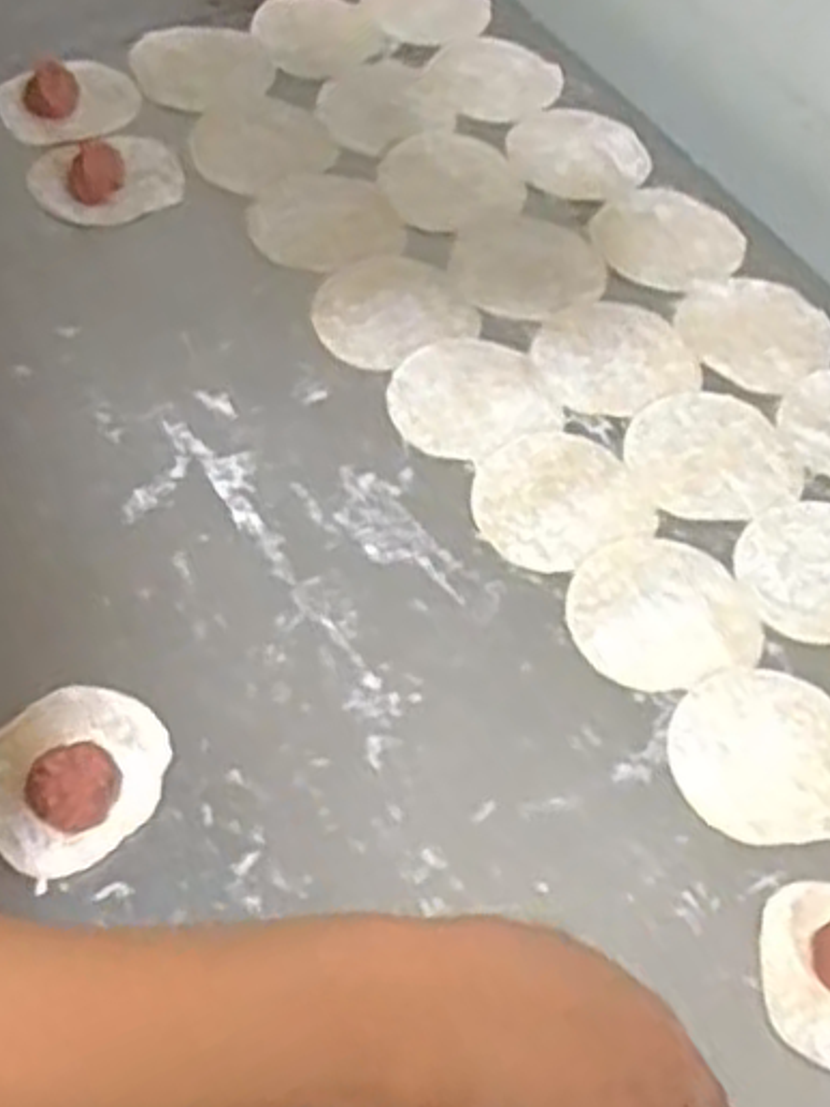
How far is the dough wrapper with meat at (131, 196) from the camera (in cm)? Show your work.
Opposite edges: (32, 198), (182, 168)
Real size: about 8.6 cm
Size in pixels = sqrt((182 - 32)^2 + (198 - 168)^2) = 153 px
Focal length: about 1340 px
Depth = focal length * real size / size in pixels = 1340 * 8.6 / 153 = 75.3 cm
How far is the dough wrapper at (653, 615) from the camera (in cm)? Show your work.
Opposite edges: (564, 618), (760, 618)
Real size: about 9.1 cm
Size in pixels = 760 - 564 = 196 px
Depth = focal length * real size / size in pixels = 1340 * 9.1 / 196 = 62.2 cm
